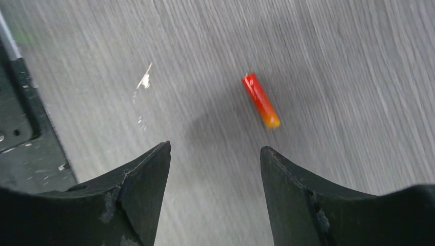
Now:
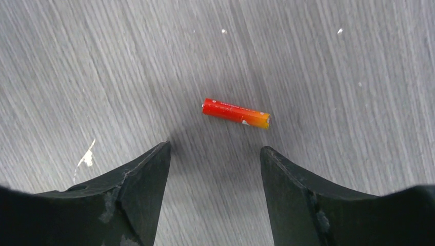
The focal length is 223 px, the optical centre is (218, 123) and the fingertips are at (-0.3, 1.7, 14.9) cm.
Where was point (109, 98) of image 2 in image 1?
[163, 24]
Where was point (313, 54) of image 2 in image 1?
out of view
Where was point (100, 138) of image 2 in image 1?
[156, 61]
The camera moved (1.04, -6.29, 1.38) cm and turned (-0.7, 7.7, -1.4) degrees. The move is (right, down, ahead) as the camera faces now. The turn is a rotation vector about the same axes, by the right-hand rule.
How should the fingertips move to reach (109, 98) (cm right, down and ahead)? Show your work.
In image 1: (163, 24)
Lens distortion: small
With the camera's turn undone = (163, 24) rotated by (0.7, -7.7, 1.4) degrees = (132, 15)
Parallax in y = 15 − 98 = -83 px
Pixels from centre = 15 − 123 = -108 px
Depth = (focal length × move down − pixels from centre × move ahead) / parallax = (223 × (-6.29) − (-108) × 1.38) / (-83) = (-1402.67 − (-149.04)) / (-83) = -1253.63 / (-83) = 15.1 cm
Right of the camera = (x − centre x) × depth / focal length = (109 − 218) × 15.1 / 223 = -7.4 cm
Down from the camera = (y − centre y) × depth / focal length = (98 − 123) × 15.1 / 223 = -1.7 cm
From the fingertips = (right, down, depth) − fingertips = (-7.4, -1.7, 15.1) − (-0.3, 1.7, 14.9) = (-7.1, -3.4, 0.2) cm
Between the fingers? no
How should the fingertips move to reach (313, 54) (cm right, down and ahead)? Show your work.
In image 1: out of view, so can't triangulate
Estimated depth ≈ 14.1 cm
Right of the camera = (x − centre x) × depth / focal length = (313 − 218) × 14.1 / 223 = 6.0 cm
Down from the camera = (y − centre y) × depth / focal length = (54 − 123) × 14.1 / 223 = -4.4 cm
From the fingertips = (right, down, depth) − fingertips = (6.0, -4.4, 14.1) − (-0.3, 1.7, 14.9) = (6.3, -6.1, -0.8) cm
Between the fingers? no
